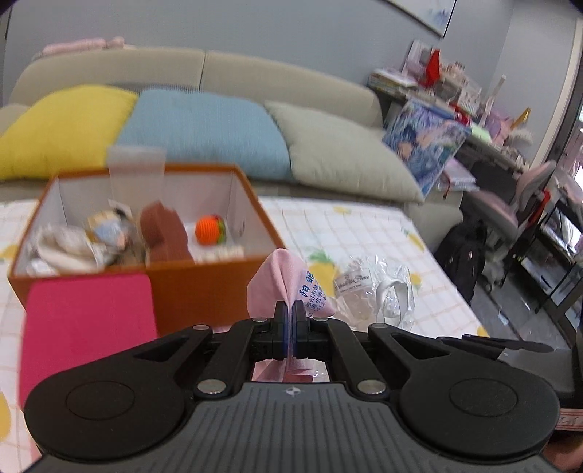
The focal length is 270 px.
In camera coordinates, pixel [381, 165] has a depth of 0.678m.
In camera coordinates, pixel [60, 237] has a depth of 0.213m.
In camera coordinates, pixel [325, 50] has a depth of 1.155m.
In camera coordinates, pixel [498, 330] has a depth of 1.042m.
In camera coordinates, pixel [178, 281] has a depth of 0.223m.
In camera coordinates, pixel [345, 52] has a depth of 1.185m.
